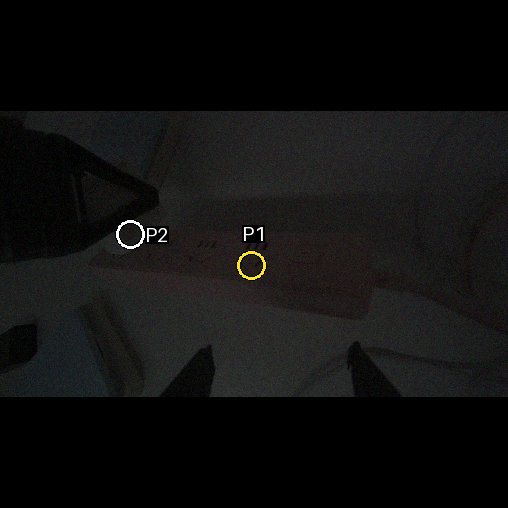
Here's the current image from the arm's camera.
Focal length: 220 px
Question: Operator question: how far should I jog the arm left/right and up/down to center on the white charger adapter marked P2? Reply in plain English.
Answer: Move 12.3 centimeters left and 0.7 centimeters up to align with the white charger adapter marked P2.

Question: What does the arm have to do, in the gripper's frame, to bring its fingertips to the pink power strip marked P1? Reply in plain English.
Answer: 1.8 centimeters left, 0.8 centimeters up and 5.8 centimeters forward to reach the pink power strip marked P1.

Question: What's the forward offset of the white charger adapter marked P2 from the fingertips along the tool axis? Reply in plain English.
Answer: The white charger adapter marked P2 is 10.1 centimeters ahead.

